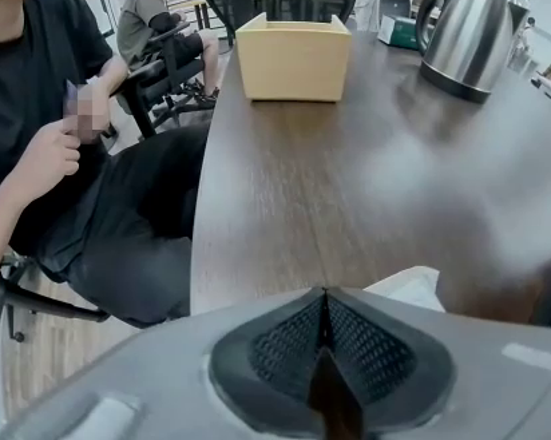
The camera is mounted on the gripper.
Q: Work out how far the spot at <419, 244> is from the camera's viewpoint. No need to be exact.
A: roughly 12 cm
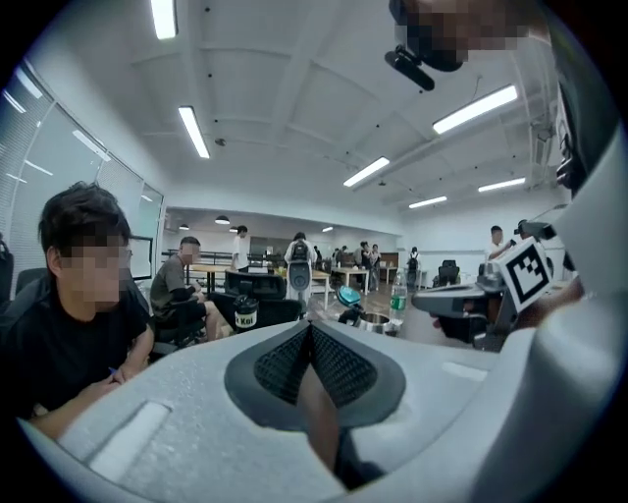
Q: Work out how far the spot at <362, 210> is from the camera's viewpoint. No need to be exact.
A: roughly 500 cm
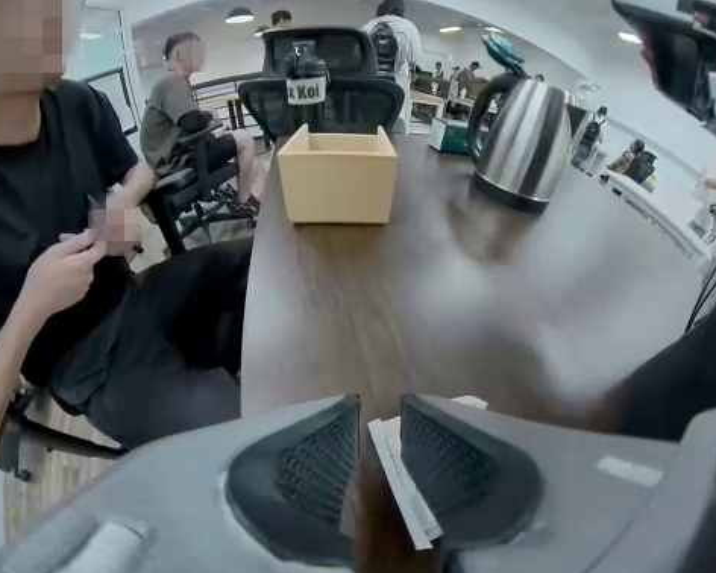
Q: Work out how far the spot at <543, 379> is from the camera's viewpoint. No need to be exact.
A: roughly 14 cm
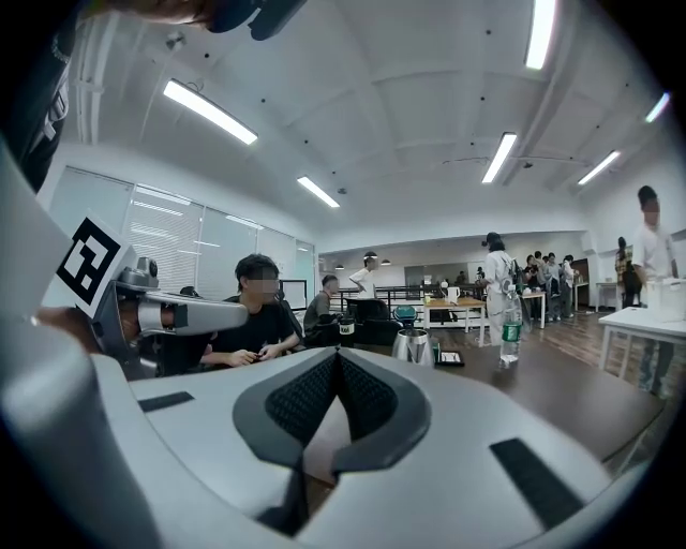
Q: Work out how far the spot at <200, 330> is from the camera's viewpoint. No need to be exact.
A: roughly 11 cm
